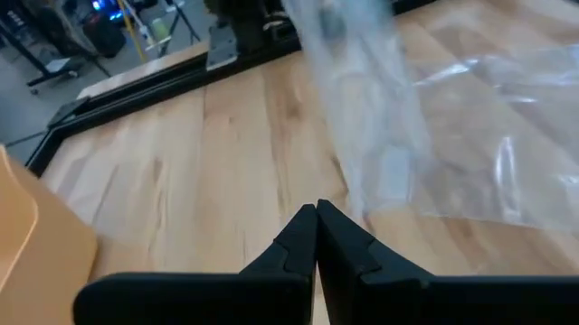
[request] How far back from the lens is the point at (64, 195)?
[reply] 0.378 m or so.
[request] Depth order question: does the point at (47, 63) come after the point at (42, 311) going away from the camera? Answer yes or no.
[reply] Yes
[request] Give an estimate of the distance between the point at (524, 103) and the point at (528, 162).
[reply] They're about 0.069 m apart.
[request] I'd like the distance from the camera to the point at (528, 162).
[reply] I'd estimate 0.219 m.
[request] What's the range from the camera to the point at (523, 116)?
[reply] 0.246 m or so.
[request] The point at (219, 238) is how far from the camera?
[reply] It's roughly 0.260 m from the lens.
